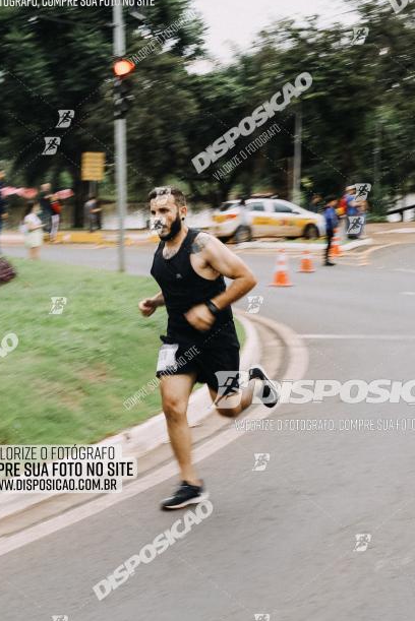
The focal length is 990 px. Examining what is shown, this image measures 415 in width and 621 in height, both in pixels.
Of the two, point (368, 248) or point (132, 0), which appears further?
point (368, 248)

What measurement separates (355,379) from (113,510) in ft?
13.9

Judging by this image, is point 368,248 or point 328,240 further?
point 368,248

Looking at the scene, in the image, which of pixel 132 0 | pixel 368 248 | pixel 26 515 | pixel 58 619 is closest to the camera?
pixel 58 619

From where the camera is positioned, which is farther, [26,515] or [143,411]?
[143,411]

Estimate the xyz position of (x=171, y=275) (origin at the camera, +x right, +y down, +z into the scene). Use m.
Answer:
(-0.21, -0.20, 5.73)

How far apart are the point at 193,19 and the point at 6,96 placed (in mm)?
8159

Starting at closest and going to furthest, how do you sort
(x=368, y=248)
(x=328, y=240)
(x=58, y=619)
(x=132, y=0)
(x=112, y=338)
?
(x=58, y=619) → (x=112, y=338) → (x=132, y=0) → (x=328, y=240) → (x=368, y=248)

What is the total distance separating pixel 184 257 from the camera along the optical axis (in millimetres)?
5695

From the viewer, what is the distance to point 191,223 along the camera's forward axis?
41.1 metres

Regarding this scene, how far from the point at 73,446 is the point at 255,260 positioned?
17356mm

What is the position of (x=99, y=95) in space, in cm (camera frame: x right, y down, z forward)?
(-405, -806, 3666)

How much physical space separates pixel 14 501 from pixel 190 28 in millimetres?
35178

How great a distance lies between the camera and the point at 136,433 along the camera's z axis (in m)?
7.37

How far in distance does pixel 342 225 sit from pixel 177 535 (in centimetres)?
3309

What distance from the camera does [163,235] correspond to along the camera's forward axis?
18.6 ft

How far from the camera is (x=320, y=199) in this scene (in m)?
41.6

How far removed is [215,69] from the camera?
39.7 meters

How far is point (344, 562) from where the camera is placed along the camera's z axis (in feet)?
16.3

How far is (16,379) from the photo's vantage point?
25.9ft

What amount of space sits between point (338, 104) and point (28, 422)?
29002 mm

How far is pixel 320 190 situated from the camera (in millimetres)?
43302

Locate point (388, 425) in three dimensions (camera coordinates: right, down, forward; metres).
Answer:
(1.42, 0.90, 7.83)
